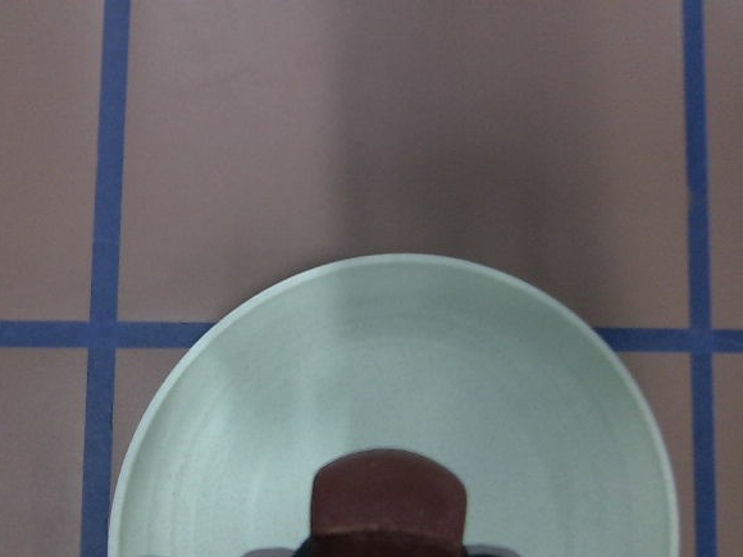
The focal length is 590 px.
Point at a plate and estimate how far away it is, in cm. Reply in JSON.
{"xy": [437, 357], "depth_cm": 22.8}
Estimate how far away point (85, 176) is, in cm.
22.3
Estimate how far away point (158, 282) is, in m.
0.22
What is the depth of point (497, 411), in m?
0.23
